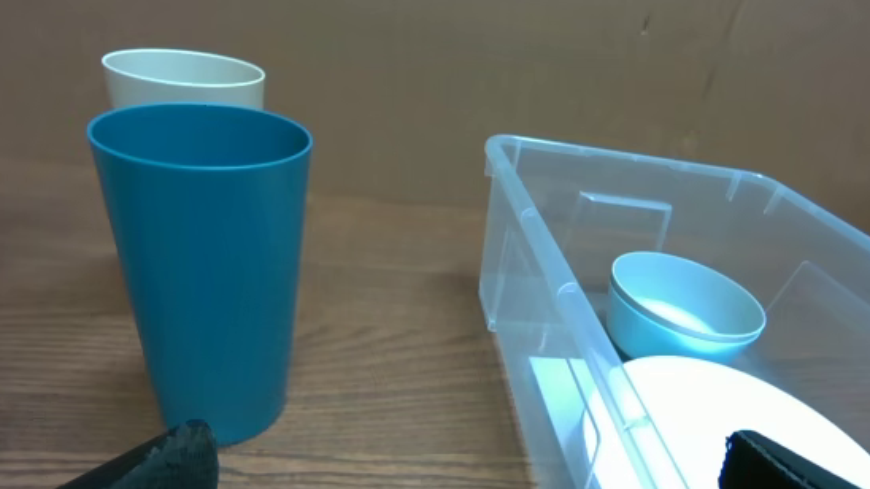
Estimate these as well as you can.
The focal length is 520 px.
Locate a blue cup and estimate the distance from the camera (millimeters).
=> column 204, row 264, 218 millimetres
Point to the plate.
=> column 786, row 423
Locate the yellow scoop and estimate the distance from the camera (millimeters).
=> Not visible
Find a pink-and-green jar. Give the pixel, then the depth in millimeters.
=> Pink-and-green jar not found
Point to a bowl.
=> column 686, row 302
